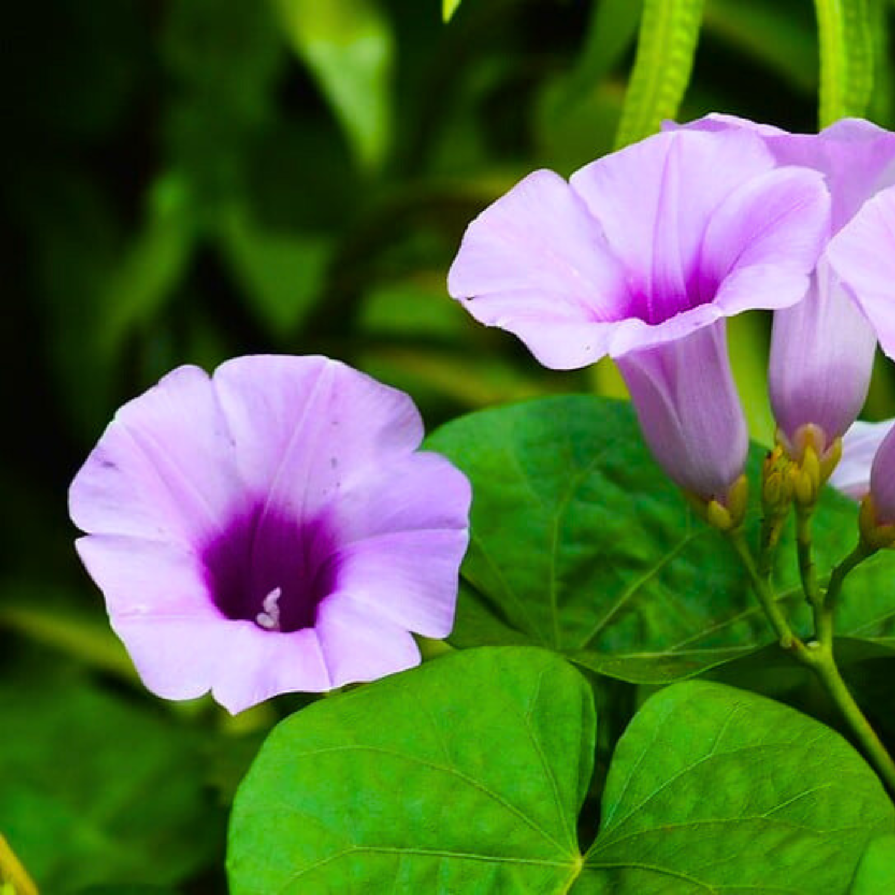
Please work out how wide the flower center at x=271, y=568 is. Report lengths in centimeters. 2.1 cm
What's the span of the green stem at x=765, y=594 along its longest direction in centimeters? 2.0 cm
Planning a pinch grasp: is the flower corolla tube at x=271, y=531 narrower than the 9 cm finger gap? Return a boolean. true
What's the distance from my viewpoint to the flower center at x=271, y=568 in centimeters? 37.9 cm
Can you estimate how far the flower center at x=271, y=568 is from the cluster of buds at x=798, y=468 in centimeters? 8.3 cm
